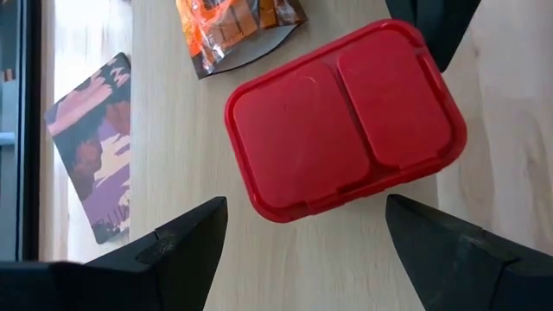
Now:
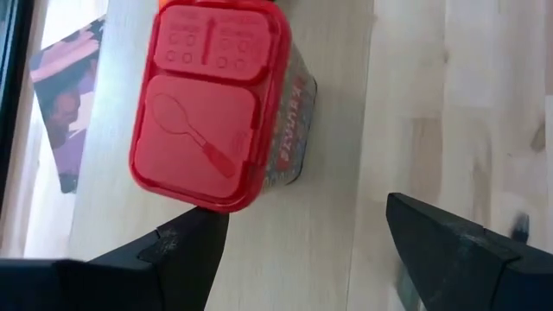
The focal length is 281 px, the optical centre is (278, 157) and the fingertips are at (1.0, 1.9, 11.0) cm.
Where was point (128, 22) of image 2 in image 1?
[156, 74]
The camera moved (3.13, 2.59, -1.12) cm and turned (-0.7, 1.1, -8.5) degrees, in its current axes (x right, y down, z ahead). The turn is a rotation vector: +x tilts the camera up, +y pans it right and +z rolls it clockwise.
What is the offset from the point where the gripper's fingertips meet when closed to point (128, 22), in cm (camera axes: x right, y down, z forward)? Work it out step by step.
Match in image 1: (156, 74)
Lens distortion: small
Corrected for the turn = (156, 74) rotated by (0.7, -1.1, 8.5) degrees = (163, 52)
Disparity in x = 163 - 128 = 35 px
Pixels from centre = 163 - 278 = -115 px
Depth = (focal length * move right - pixels from centre * move ahead) / disparity = (281 * 3.13 - (-115) * (-1.12)) / 35 = (879.53 - 128.8) / 35 = 750.73 / 35 = 21.4 cm
Right of the camera ~ -11.5 cm
Down from the camera ~ -10.5 cm
From the fingertips = (right, down, depth) - fingertips = (-11.5, -10.5, 21.4) - (1.0, 1.9, 11.0) = (-12.5, -12.4, 10.4) cm
Between the fingers? no
